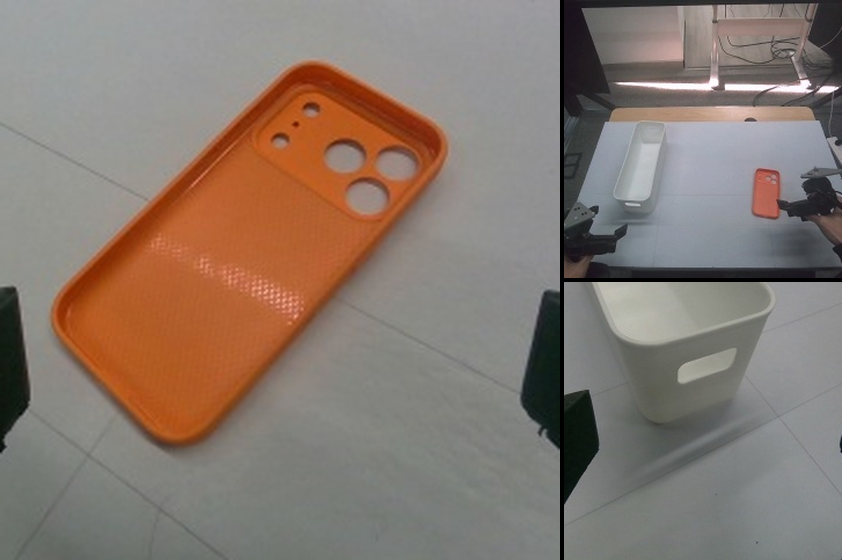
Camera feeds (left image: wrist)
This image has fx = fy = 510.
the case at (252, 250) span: 156 millimeters.
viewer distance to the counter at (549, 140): 200 millimeters.
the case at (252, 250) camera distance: 194 millimeters.
